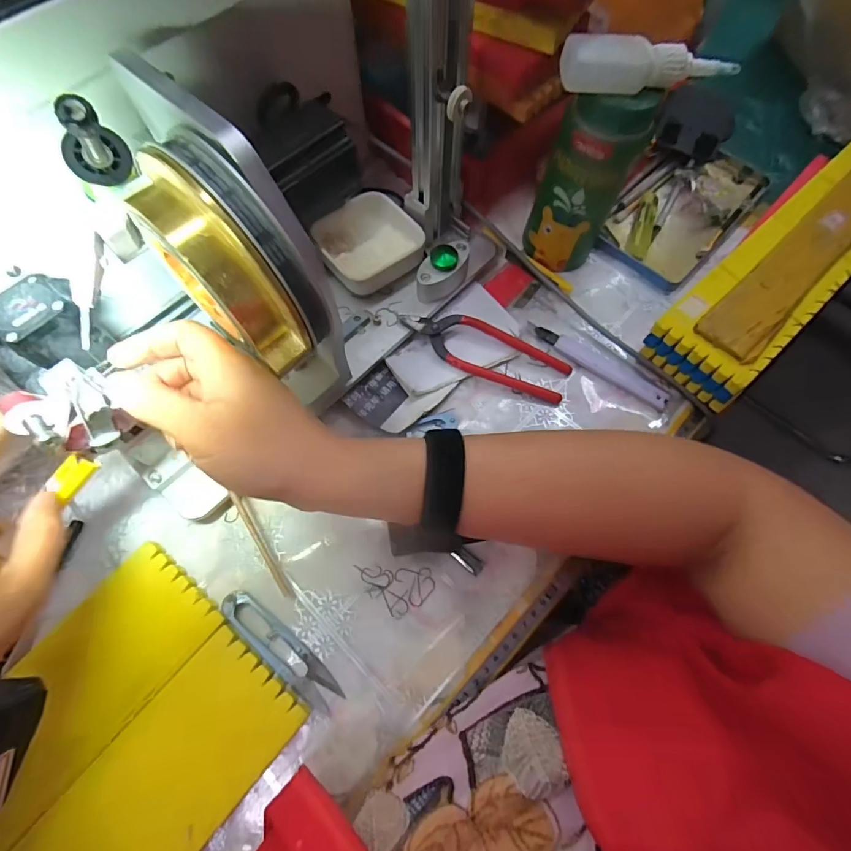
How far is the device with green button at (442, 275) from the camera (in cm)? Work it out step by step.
Edge pixels: (440, 243), (440, 300)
Physical size across the line of sight ≈ 4.9 cm
Size in the image = 300 - 243 = 57 px
Focal length ≈ 440 px
Depth = focal length × physical size / size in the image = 440 × 4.9 / 57 = 37.8 cm
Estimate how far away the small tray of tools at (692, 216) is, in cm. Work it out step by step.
Edge pixels: (728, 157), (626, 266)
Physical size across the line of sight ≈ 15.1 cm
Size in the image = √((728 - 626)² + (266 - 157)²) = 149 px
Depth = focal length × physical size / size in the image = 440 × 15.1 / 149 = 44.6 cm
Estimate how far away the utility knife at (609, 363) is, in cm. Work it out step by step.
Edge pixels: (534, 326), (668, 402)
Physical size across the line of sight ≈ 13.3 cm
Size in the image = √((668 - 534)² + (402 - 326)²) = 154 px
Depth = focal length × physical size / size in the image = 440 × 13.3 / 154 = 38.0 cm
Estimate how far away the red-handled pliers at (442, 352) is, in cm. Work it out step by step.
Edge pixels: (400, 320), (562, 397)
Physical size across the line of sight ≈ 15.3 cm
Size in the image = √((562 - 400)² + (397 - 320)²) = 179 px
Depth = focal length × physical size / size in the image = 440 × 15.3 / 179 = 37.6 cm
